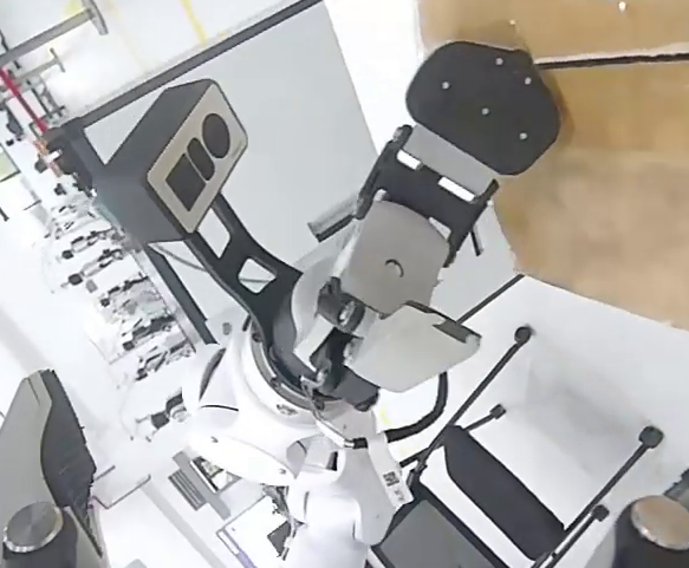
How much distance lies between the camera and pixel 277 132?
979 mm

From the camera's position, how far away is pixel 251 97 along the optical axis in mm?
951

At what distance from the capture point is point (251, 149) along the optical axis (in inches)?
38.09

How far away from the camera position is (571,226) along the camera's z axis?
266 millimetres

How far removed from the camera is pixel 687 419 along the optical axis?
5.287 ft

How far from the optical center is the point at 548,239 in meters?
0.28

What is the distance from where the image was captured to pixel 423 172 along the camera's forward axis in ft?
0.75

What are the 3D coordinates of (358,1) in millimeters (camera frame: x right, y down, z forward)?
(14, -299, 635)

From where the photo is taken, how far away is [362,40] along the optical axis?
68.1 centimetres

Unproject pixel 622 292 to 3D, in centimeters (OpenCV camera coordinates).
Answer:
(12.5, 0.7, 26.2)

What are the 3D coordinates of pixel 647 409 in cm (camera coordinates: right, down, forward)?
(91.4, 40.1, 173.7)

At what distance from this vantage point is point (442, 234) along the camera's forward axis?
0.23 meters

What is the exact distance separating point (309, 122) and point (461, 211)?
2.653ft

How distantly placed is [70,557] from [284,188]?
3.110 feet
